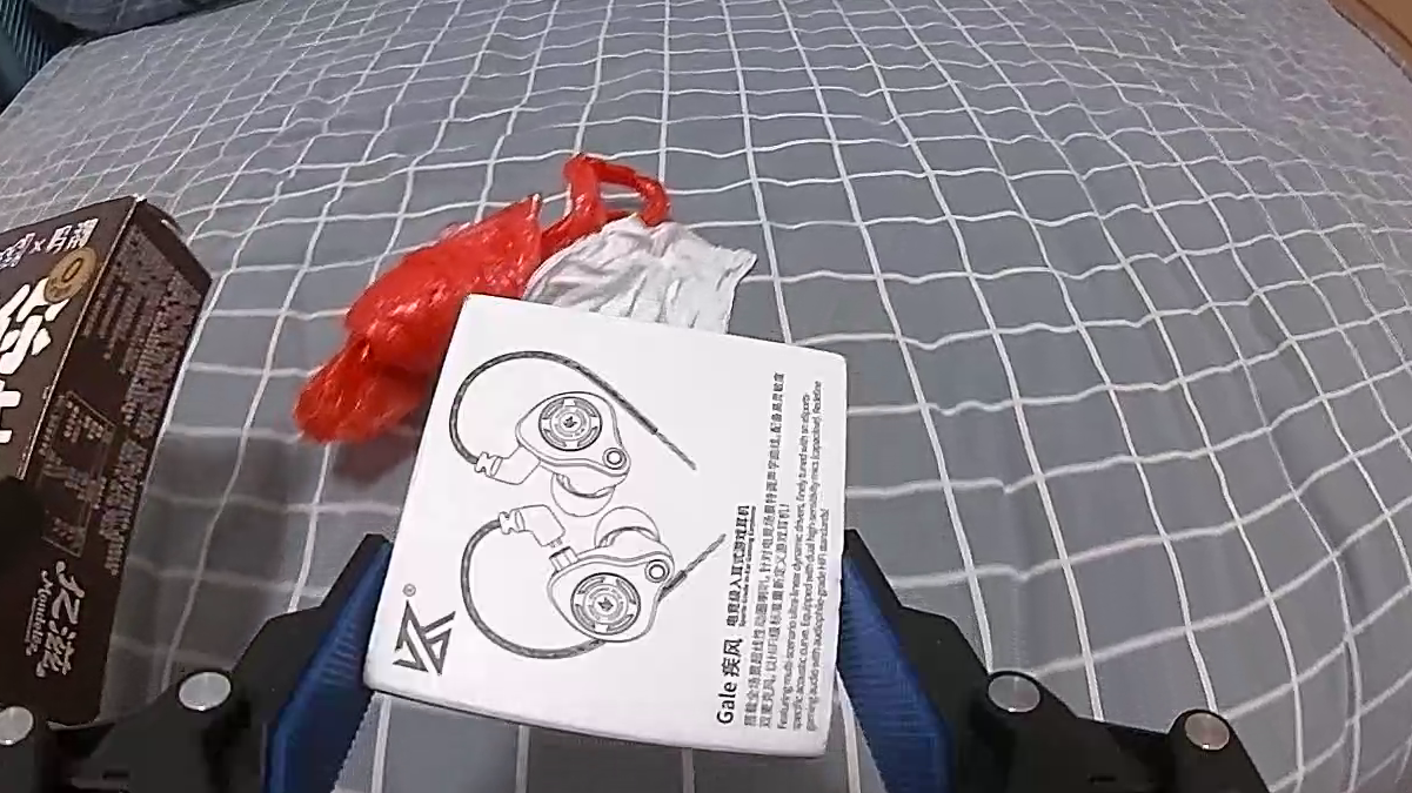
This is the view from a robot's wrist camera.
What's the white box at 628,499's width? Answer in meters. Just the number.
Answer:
0.067
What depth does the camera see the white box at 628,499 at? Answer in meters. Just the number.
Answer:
0.109
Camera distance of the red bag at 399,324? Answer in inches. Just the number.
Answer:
10.2
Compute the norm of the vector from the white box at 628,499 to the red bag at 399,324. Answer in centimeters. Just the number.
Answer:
17.4
